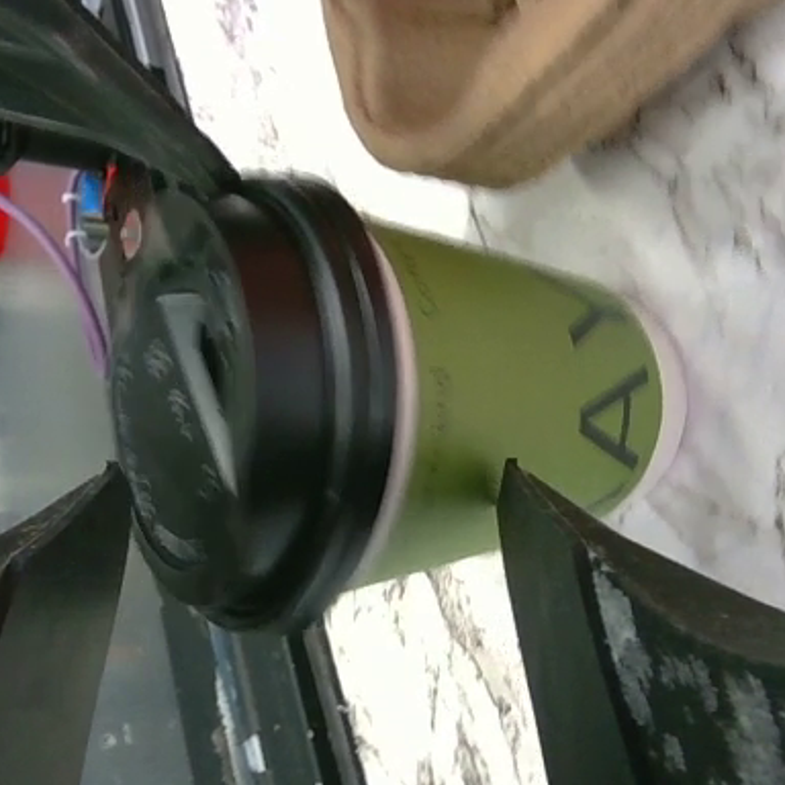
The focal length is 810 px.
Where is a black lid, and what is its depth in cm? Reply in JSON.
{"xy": [250, 324], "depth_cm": 12.1}
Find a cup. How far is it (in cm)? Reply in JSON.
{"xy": [332, 379], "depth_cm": 12.3}
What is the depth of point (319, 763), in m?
0.334
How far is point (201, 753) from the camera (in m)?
0.413
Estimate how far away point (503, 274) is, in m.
0.162
